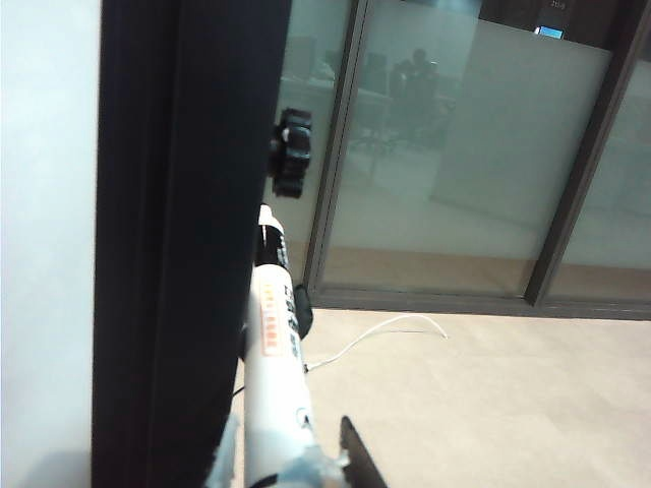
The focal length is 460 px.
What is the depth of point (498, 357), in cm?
181.2
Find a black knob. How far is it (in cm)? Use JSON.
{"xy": [290, 139], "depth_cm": 10.8}
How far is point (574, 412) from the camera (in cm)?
159.8
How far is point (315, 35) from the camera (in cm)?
146.5
